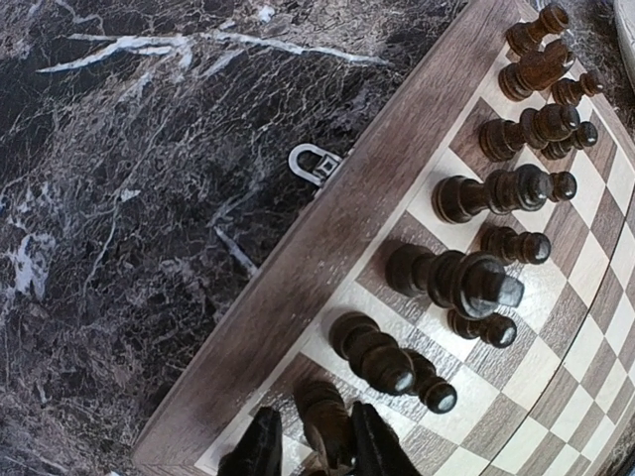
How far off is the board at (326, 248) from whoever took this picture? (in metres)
Looking through the camera, the board at (326, 248) is about 0.112 metres away.
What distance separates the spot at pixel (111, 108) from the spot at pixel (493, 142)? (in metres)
In the real scene, the spot at pixel (111, 108) and the spot at pixel (493, 142) are separated by 0.156 metres, point to point.
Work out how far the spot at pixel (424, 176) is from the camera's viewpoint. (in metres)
The z-distance from the camera to the spot at pixel (424, 176) is 0.117 metres.
